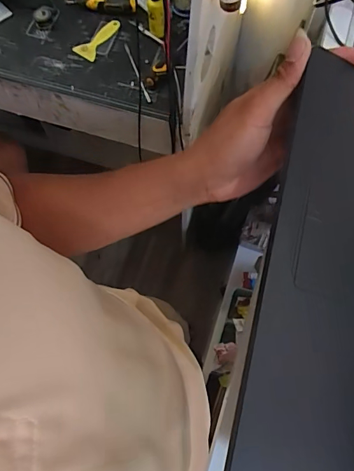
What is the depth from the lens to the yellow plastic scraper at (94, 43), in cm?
85.4
